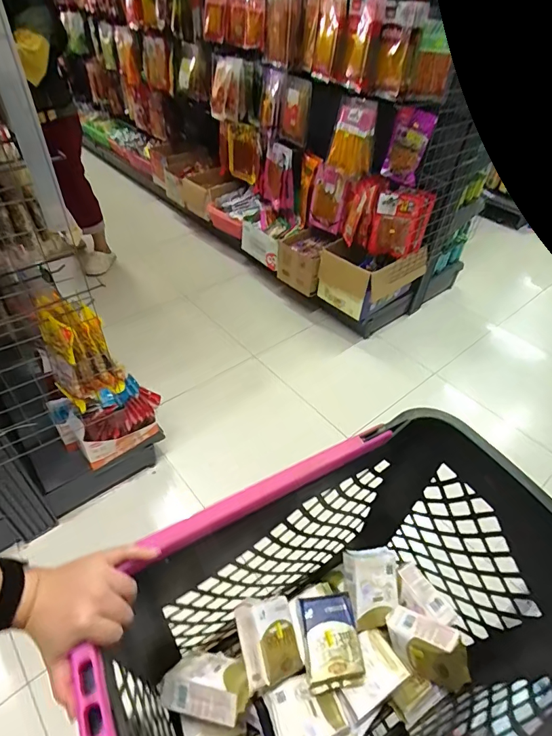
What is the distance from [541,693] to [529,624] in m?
0.100

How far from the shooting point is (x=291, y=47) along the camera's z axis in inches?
71.28

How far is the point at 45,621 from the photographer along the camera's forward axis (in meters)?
0.368

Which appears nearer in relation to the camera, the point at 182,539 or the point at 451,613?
the point at 182,539

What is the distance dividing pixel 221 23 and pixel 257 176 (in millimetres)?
741

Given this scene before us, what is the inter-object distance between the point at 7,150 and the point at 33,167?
348 mm

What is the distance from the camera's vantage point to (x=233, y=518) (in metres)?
0.486

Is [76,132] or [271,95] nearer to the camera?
[271,95]

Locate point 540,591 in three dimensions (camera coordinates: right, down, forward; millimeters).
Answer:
(360, 305, 562)

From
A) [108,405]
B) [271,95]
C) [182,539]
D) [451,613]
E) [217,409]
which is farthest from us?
[271,95]

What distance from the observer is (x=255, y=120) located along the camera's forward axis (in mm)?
2265

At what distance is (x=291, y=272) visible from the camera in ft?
6.842

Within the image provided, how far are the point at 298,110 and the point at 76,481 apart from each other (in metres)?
1.805

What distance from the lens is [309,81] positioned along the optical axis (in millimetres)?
1798

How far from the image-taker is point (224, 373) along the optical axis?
1.772 meters

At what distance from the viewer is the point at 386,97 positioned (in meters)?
1.521

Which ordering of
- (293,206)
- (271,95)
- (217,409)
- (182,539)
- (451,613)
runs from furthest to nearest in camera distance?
(293,206)
(271,95)
(217,409)
(451,613)
(182,539)

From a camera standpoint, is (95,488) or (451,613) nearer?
(451,613)

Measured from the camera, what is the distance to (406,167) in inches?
63.73

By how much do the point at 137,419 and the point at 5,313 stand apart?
1.532 feet

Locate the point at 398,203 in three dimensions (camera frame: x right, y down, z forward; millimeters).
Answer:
(510, -685, 1714)

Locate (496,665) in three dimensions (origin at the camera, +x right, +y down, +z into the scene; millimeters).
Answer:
(332, 448, 619)

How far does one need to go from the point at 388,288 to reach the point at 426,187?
0.457 meters
